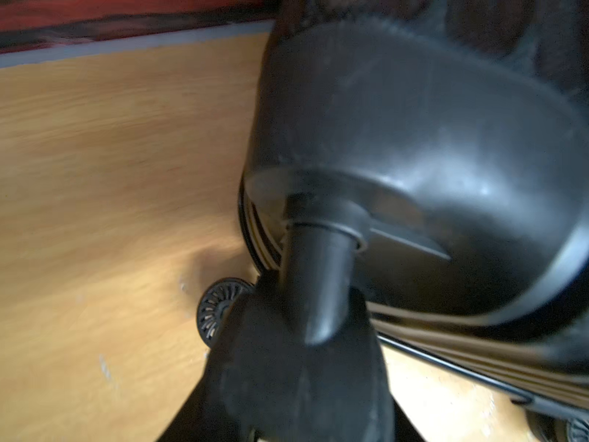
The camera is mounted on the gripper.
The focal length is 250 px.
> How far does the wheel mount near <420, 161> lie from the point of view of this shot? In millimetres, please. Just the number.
53
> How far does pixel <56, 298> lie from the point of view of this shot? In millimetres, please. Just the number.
201
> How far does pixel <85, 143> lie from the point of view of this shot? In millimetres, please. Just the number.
236
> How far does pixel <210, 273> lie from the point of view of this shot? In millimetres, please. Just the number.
233
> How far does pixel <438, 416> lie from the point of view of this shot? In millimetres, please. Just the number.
252
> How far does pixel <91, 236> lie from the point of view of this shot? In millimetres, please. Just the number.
218
